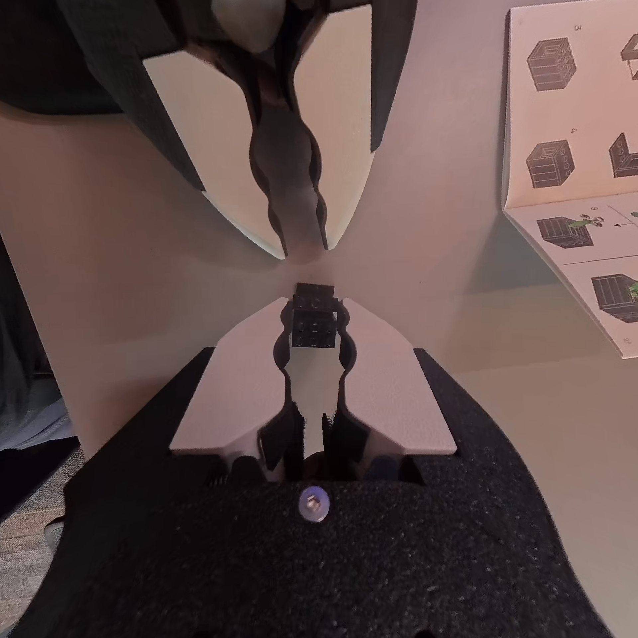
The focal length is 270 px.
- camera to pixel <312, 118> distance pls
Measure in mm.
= 96
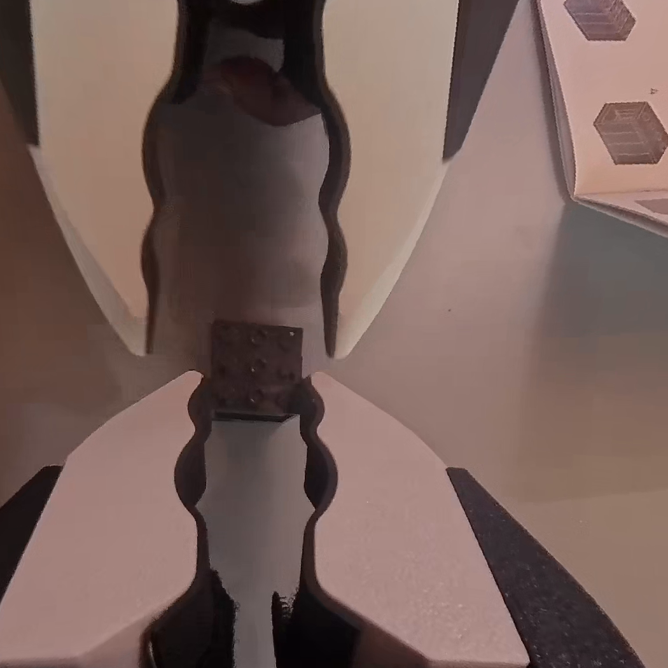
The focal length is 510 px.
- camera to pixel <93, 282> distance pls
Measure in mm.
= 122
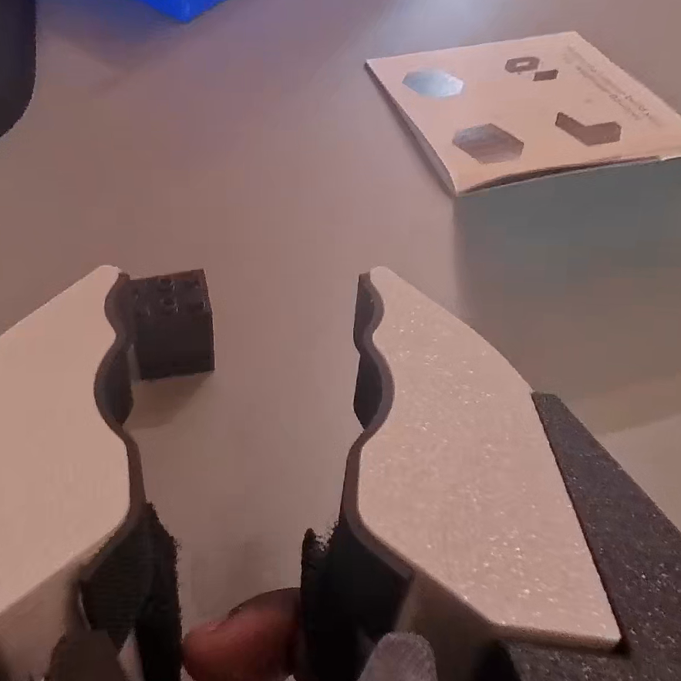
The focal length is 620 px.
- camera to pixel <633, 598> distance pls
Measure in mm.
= 72
